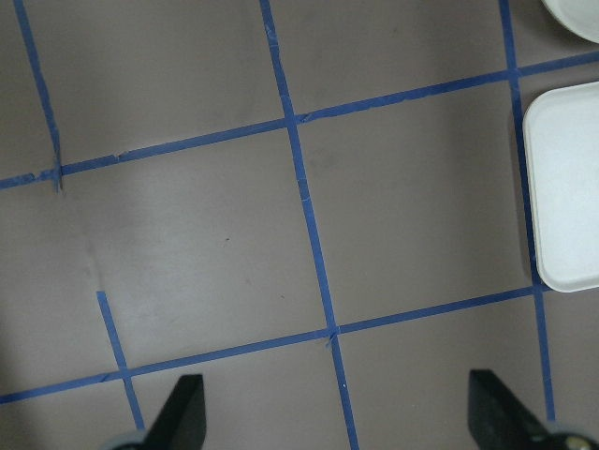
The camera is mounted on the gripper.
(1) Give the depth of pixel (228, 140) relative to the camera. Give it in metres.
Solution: 0.462 metres
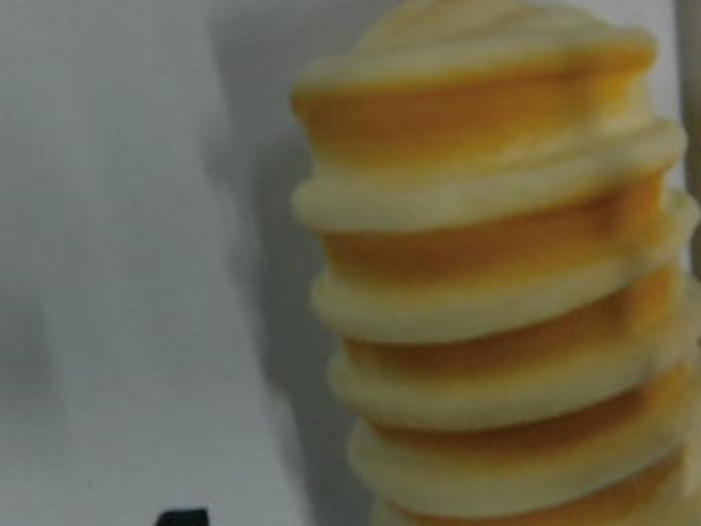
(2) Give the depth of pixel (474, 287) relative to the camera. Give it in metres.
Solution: 0.134 metres
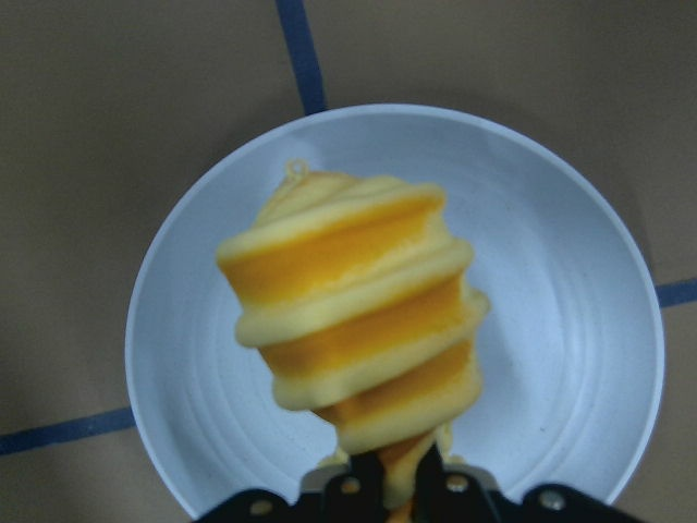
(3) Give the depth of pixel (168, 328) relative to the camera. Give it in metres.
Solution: 0.202 metres
